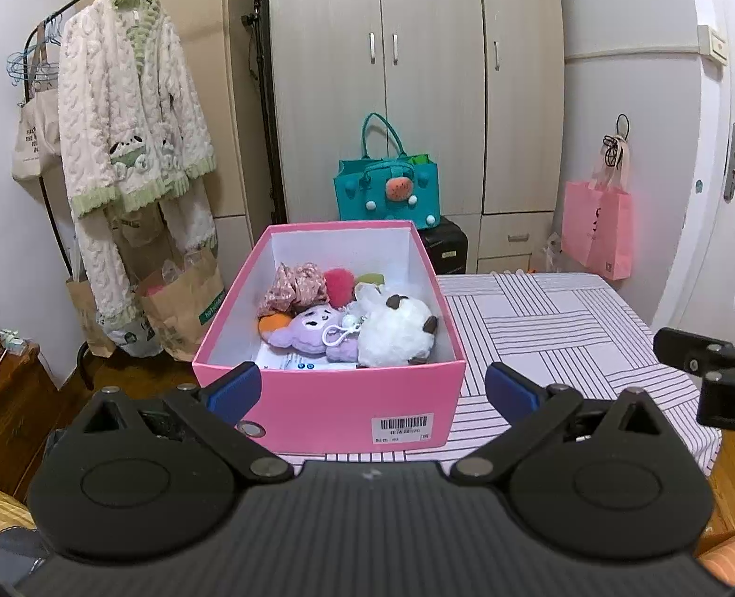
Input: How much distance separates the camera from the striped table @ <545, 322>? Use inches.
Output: The striped table @ <545, 322> sits about 18 in away.
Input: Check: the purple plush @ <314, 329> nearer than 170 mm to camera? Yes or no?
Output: No
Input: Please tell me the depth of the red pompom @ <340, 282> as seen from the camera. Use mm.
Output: Roughly 478 mm from the viewpoint.
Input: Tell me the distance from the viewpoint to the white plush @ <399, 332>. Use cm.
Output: Roughly 33 cm from the viewpoint.
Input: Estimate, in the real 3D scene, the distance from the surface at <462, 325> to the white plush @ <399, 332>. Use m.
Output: Around 0.16 m.
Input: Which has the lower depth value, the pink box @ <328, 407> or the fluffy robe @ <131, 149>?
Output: the pink box
